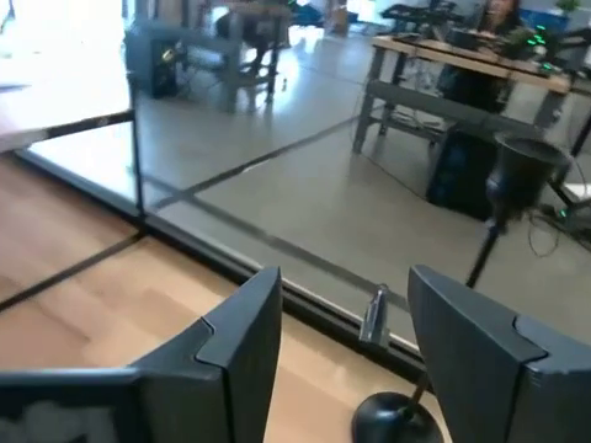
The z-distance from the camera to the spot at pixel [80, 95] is 38cm.
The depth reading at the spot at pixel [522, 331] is 7cm.
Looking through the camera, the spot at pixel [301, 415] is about 30cm away.
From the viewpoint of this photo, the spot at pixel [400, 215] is 230cm away.
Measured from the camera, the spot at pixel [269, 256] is 183cm away.
